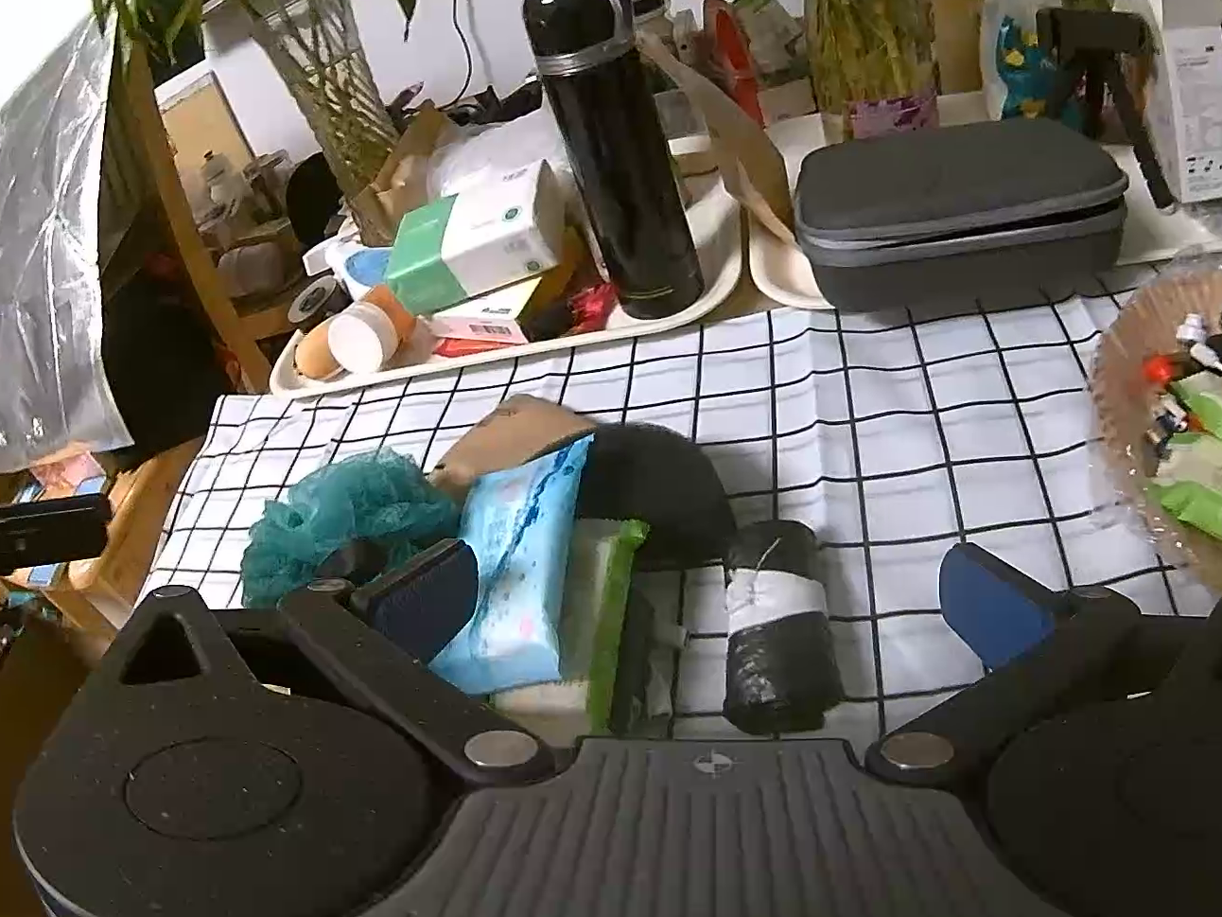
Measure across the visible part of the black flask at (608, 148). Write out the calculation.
Physical span ≈ 5.9 cm
Endpoints: (571, 158), (663, 134)
Span in the image = √((663 - 571)² + (158 - 134)²) = 95 px
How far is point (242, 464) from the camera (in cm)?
48.3
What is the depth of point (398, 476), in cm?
31.0
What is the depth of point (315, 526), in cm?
26.9
